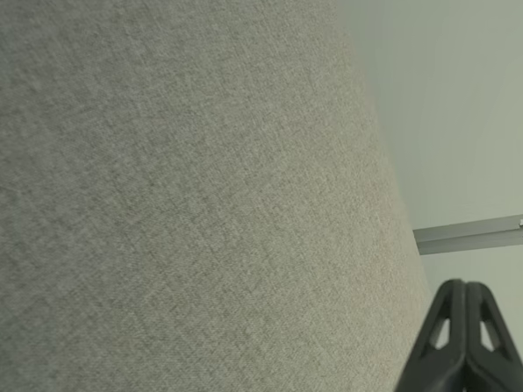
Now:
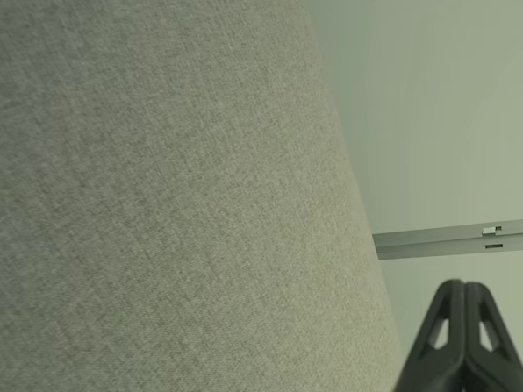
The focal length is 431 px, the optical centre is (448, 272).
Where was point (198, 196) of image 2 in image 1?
[254, 192]
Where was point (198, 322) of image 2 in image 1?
[258, 313]
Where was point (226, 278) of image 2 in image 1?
[282, 271]
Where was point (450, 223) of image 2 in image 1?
[487, 215]
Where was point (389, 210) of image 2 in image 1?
[425, 206]
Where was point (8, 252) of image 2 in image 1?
[89, 247]
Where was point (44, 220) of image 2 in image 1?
[119, 217]
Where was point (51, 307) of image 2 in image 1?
[129, 299]
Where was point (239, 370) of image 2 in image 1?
[296, 360]
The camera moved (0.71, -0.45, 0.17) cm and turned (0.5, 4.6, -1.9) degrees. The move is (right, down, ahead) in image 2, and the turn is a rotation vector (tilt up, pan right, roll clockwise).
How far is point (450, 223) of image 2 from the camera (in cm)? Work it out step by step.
Same point in image 1: (487, 215)
Lens distortion: small
Corrected for the turn = (487, 215) rotated by (-0.5, -4.6, 1.9) degrees = (454, 220)
Shift in x = 454 - 450 = 4 px, too small to triangulate
Depth by eye ~ 78.2 cm
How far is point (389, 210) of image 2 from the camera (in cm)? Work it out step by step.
Same point in image 1: (425, 206)
Lens distortion: small
Corrected for the turn = (425, 206) rotated by (-0.5, -4.6, 1.9) degrees = (392, 208)
Shift in x = 392 - 389 = 3 px, too small to triangulate
Depth by eye ~ 77.6 cm
